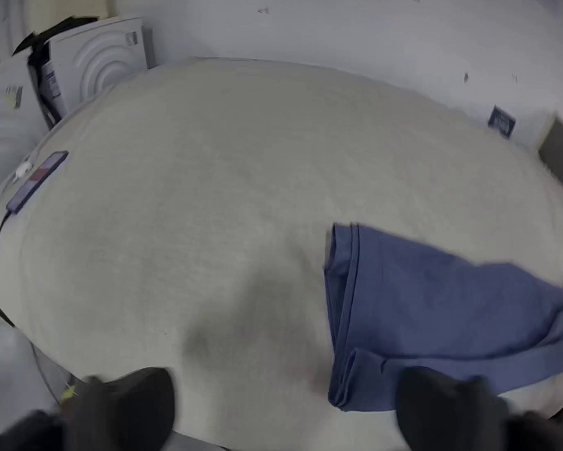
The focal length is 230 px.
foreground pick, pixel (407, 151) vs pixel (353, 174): pixel (353, 174)
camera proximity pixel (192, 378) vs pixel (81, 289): pixel (192, 378)
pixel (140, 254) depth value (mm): 188
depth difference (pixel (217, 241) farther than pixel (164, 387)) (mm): 134
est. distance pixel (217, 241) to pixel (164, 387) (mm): 144
